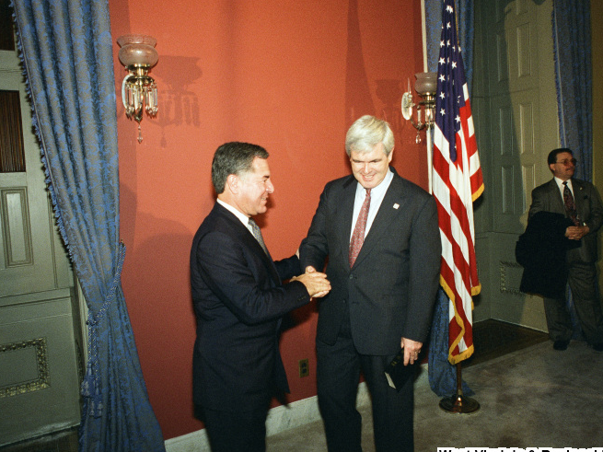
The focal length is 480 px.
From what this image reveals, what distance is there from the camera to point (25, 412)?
126 inches

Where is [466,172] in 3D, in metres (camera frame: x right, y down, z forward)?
(1.11, -0.36, 3.14)

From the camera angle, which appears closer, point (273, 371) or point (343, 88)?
point (273, 371)

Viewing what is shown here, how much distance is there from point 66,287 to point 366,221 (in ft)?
7.14

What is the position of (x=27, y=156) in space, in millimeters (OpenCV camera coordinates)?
(-1742, -440, 3121)

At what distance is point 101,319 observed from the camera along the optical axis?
253 centimetres

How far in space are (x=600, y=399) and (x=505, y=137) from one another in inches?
110

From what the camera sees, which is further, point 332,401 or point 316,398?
point 316,398

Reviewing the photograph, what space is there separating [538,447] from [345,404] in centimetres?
132

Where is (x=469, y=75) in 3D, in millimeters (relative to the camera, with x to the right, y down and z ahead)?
(1285, -1157, 3568)

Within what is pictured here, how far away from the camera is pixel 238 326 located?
1936 millimetres

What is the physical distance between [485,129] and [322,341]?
12.6 ft

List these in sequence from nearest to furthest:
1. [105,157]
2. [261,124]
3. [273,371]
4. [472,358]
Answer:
[273,371] < [105,157] < [261,124] < [472,358]

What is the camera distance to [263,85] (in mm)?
3057

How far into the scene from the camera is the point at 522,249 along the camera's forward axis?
426cm

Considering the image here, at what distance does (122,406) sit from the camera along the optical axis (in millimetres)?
2612

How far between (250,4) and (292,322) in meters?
2.08

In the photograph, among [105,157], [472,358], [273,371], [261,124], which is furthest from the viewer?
[472,358]

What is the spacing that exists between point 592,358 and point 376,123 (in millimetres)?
3308

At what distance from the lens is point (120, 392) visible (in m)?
2.59

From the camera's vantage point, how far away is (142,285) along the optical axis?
2779 mm

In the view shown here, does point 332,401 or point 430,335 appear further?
point 430,335

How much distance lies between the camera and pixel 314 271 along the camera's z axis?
2.28m
